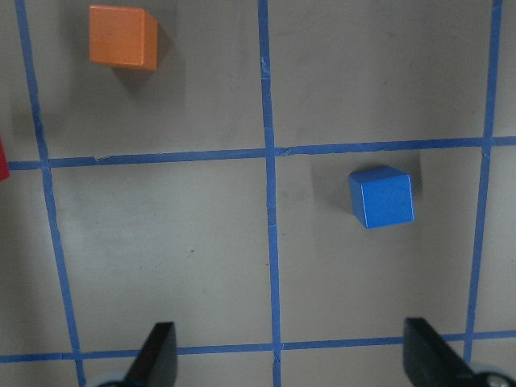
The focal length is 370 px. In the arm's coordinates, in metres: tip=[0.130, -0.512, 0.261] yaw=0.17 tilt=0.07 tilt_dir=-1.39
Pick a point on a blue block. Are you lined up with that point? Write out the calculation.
Blue block: pixel (380, 189)
Spot straight below the gripper: (270, 208)
Offset right in the picture ≈ 0.106 m
Offset up in the picture ≈ 0.027 m
Picture right, in the arm's axes = (cos(yaw), sin(yaw)) = (cos(0.17), sin(0.17)) = (0.986, 0.169)
Picture up, in the arm's axes = (-sin(yaw), cos(yaw)) = (-0.169, 0.986)
Move = offset right × picture right + offset up × picture up = 0.106 × (0.986, 0.169) + 0.027 × (-0.169, 0.986) = (0.100, 0.045) m
Goal = tip + move = (0.130, -0.512) + (0.100, 0.045) = (0.230, -0.467) m
Length of the move = √(0.100² + 0.045²) = 0.110 m
Lined up (within 0.02 m)? 0.110 ≥ 0.02, so no
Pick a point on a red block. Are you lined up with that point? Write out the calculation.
Red block: pixel (4, 168)
Spot straight below the gripper: (270, 208)
Offset right in the picture ≈ -0.235 m
Offset up in the picture ≈ 0.056 m
Picture right, in the arm's axes = (cos(yaw), sin(yaw)) = (cos(0.17), sin(0.17)) = (0.986, 0.169)
Picture up, in the arm's axes = (-sin(yaw), cos(yaw)) = (-0.169, 0.986)
Move = offset right × picture right + offset up × picture up = -0.235 × (0.986, 0.169) + 0.056 × (-0.169, 0.986) = (-0.241, 0.016) m
Goal = tip + move = (0.130, -0.512) + (-0.241, 0.016) = (-0.111, -0.496) m
Length of the move = √((-0.241)² + 0.016²) = 0.242 m
Lined up (within 0.02 m)? 0.242 ≥ 0.02, so no
